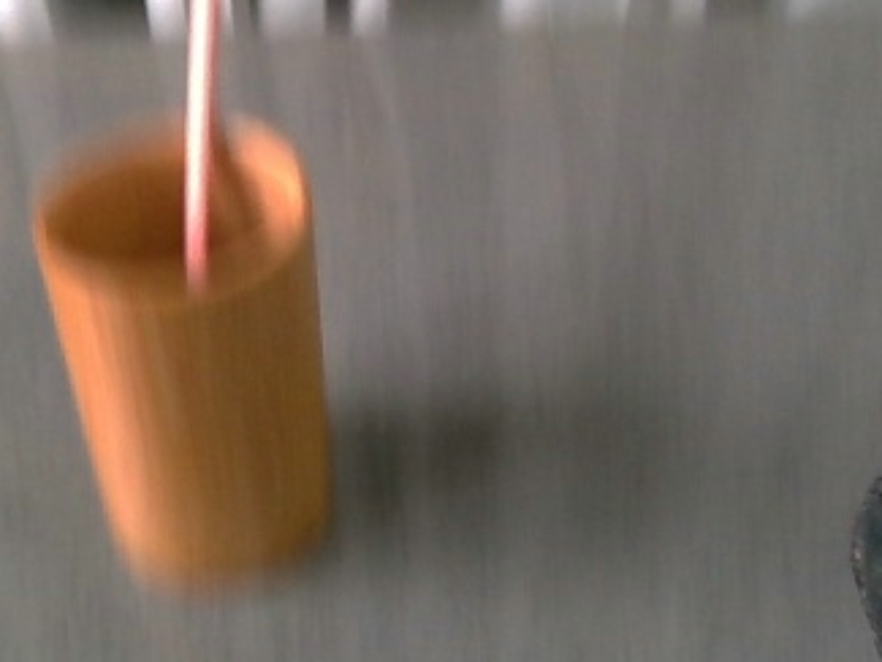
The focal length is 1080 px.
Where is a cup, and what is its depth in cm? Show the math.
Pixel: (194, 378)
Endpoints: (72, 381), (317, 320)
Apparent size = √((317 - 72)² + (381 - 320)²) = 252 px
Actual size ≈ 7.7 cm
Distance = focal length · actual size / apparent size = 1080 · 7.7 / 252 = 33.0 cm
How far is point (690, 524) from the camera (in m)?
0.358
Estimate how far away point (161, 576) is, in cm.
35.1
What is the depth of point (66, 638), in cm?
33.6
